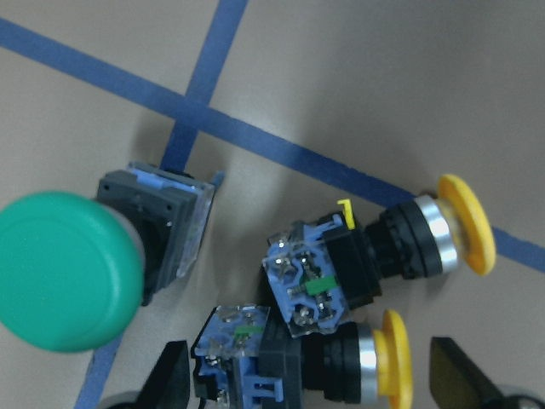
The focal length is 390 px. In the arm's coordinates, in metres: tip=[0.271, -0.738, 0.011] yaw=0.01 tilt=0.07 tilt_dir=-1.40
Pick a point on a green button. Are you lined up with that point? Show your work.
Green button: pixel (72, 277)
Spot straight below the gripper: (305, 347)
Offset right in the image ≈ -0.054 m
Offset up in the image ≈ 0.056 m
Image right, in the arm's axes = (cos(yaw), sin(yaw)) = (cos(0.01), sin(0.01)) = (1.000, 0.010)
Image up, in the arm's axes = (-sin(yaw), cos(yaw)) = (-0.010, 1.000)
Move = offset right × image right + offset up × image up = -0.054 × (1.000, 0.010) + 0.056 × (-0.010, 1.000) = (-0.055, 0.055) m
Target = tip + move = (0.271, -0.738) + (-0.055, 0.055) = (0.216, -0.683) m
Distance to move = √((-0.055)² + 0.055²) = 0.078 m
Lined up (within 0.02 m)? 0.078 ≥ 0.02, so no
